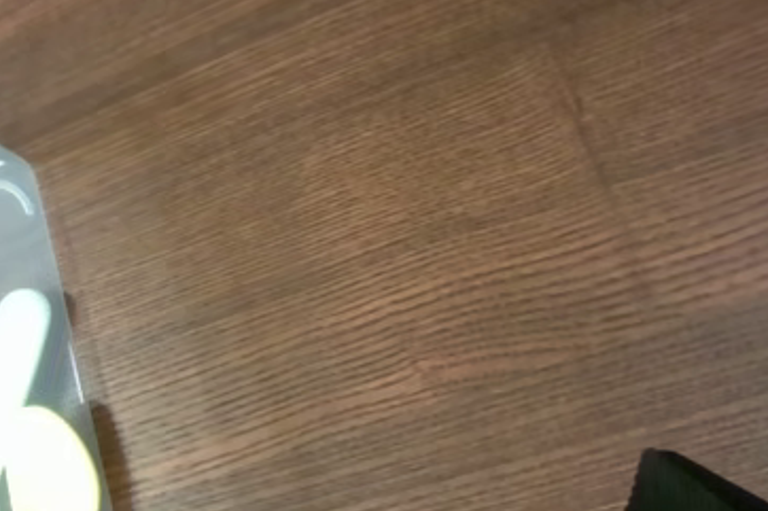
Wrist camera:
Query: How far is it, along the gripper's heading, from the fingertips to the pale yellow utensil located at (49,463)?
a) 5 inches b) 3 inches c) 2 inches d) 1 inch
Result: a
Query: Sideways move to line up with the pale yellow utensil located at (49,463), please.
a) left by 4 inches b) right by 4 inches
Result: a
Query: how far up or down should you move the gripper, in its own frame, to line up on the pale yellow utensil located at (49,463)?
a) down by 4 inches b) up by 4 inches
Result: a
